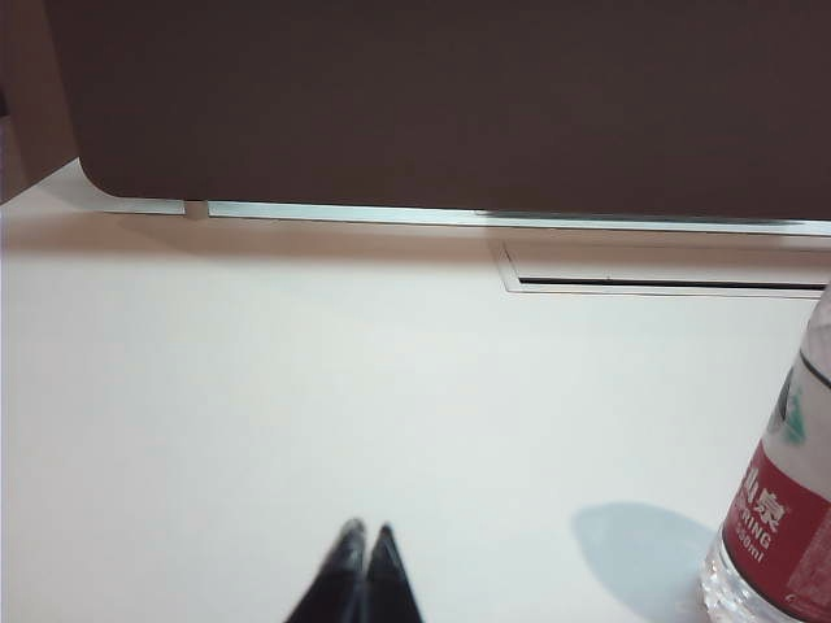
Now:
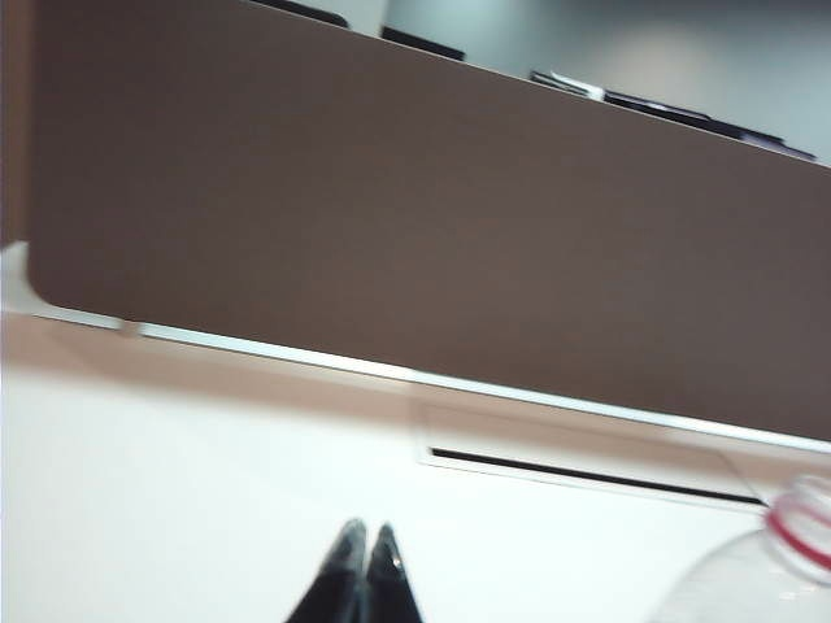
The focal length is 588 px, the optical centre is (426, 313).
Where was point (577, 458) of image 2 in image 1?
[683, 271]
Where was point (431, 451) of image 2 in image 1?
[519, 280]
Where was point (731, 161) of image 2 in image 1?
out of view
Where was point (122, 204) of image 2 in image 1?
[160, 72]
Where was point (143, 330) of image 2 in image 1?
[213, 210]
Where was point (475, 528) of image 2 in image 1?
[580, 339]
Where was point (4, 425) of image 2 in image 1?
[93, 298]
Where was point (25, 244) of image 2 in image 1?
[81, 141]
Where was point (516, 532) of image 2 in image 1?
[625, 339]
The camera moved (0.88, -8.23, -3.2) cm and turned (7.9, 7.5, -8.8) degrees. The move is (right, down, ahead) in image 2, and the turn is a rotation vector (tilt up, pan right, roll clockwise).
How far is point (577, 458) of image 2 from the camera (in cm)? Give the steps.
Same point in image 1: (683, 271)
Lens distortion: small
Corrected for the turn = (683, 271) rotated by (-7.9, -7.5, 8.8) degrees = (594, 384)
Parallax in y = 384 − 458 = -74 px
Pixels from centre = 384 − 313 = 71 px
Depth = (focal length × move down − pixels from centre × move ahead) ÷ parallax = (588 × (-8.23) − 71 × (-3.2)) ÷ (-74) = (-4839.24 − (-227.2)) ÷ (-74) = -4612.04 ÷ (-74) = 62.3 cm
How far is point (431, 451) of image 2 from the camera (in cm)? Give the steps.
Same point in image 1: (519, 280)
Lens distortion: small
Corrected for the turn = (519, 280) rotated by (-7.9, -7.5, 8.8) degrees = (439, 370)
Parallax in y = 370 − 451 = -81 px
Pixels from centre = 370 − 313 = 57 px
Depth = (focal length × move down − pixels from centre × move ahead) ÷ parallax = (588 × (-8.23) − 57 × (-3.2)) ÷ (-81) = (-4839.24 − (-182.4)) ÷ (-81) = -4656.84 ÷ (-81) = 57.5 cm
